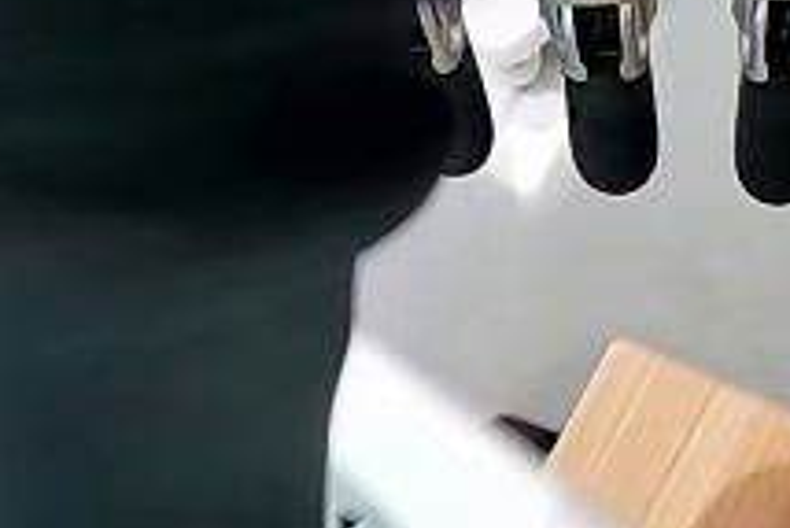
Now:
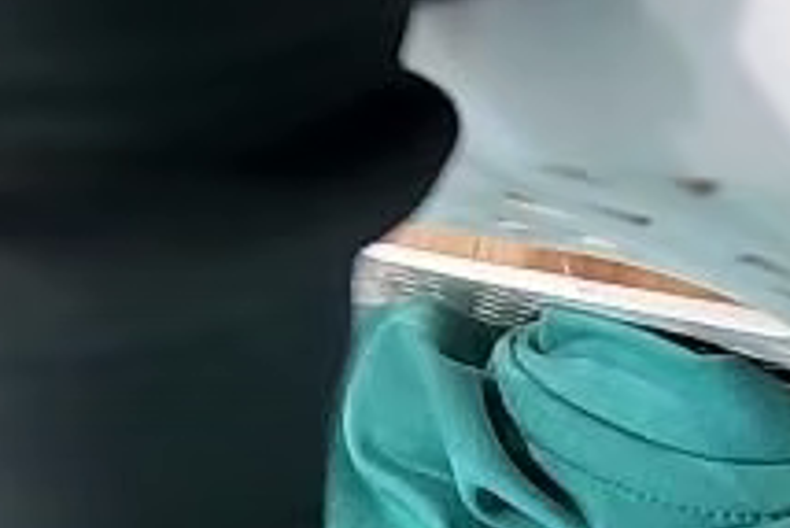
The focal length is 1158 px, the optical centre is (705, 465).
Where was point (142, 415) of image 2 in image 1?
on the gripper
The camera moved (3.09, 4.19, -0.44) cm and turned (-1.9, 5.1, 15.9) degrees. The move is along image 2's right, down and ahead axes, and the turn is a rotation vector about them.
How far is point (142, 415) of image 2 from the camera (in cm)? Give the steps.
Same point in image 1: it moves with the camera, so can't triangulate
Depth ~ 6.1 cm
